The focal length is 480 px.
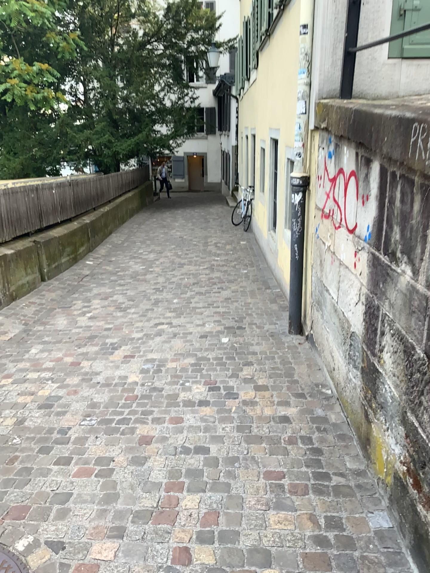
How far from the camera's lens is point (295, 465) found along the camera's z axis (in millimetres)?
2418

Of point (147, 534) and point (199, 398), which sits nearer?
point (147, 534)

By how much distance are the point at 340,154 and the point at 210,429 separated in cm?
188

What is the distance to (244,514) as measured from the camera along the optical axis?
2.07 m

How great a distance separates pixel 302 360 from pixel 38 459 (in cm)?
200

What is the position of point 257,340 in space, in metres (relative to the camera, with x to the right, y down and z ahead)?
(0.37, 0.52, 4.10)

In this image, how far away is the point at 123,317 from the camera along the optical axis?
15.9 ft

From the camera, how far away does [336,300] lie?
3143 mm

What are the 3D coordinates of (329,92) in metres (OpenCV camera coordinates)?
(0.83, -1.36, 3.44)

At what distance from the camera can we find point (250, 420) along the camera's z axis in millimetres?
2848

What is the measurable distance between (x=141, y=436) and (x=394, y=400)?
4.77 ft

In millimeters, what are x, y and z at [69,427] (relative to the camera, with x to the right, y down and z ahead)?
(-858, 874, 2830)

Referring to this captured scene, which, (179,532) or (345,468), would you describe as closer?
(179,532)

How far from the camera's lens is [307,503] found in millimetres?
2131

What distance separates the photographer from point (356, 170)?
254cm

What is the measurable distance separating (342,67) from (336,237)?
1.26 metres

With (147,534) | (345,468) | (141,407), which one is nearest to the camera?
(147,534)

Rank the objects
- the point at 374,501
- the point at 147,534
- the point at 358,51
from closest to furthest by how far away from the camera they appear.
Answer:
the point at 147,534 → the point at 374,501 → the point at 358,51

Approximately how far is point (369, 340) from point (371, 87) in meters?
2.03

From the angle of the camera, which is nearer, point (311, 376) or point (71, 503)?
point (71, 503)

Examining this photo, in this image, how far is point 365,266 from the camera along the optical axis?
7.97 ft

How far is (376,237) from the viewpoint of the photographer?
2240mm

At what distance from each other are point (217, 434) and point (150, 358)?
1269mm
